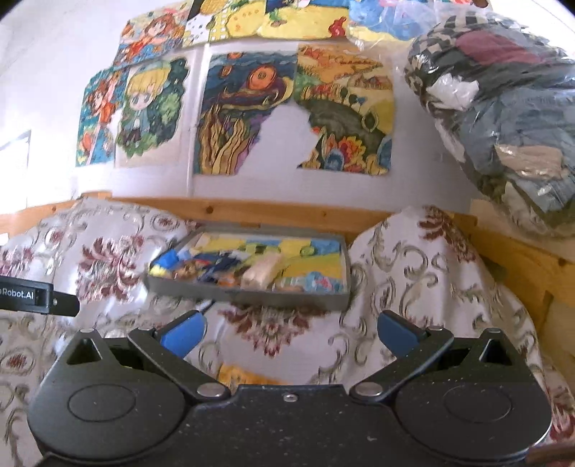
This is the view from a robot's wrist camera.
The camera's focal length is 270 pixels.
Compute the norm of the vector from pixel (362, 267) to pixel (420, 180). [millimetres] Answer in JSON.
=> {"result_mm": 356}
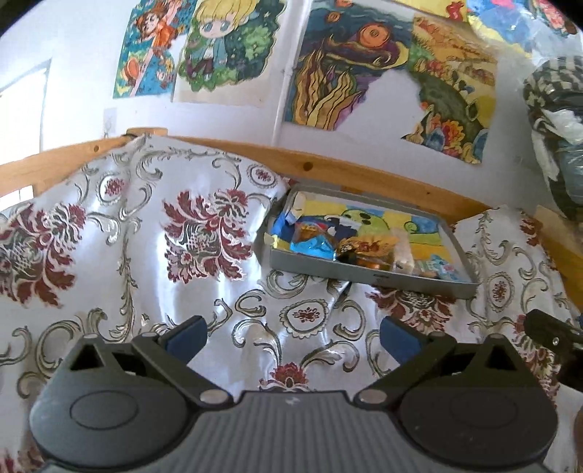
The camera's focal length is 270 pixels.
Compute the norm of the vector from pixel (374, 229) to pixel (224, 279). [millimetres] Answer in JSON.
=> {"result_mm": 326}
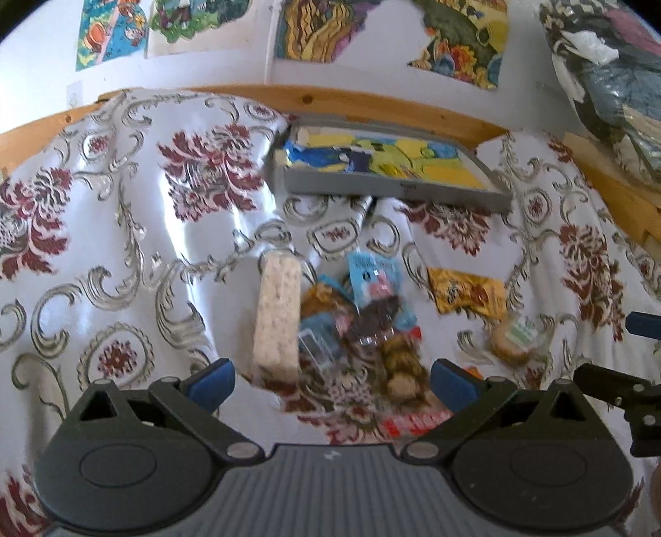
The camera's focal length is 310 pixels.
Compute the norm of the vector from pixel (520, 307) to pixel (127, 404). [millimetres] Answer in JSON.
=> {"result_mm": 390}
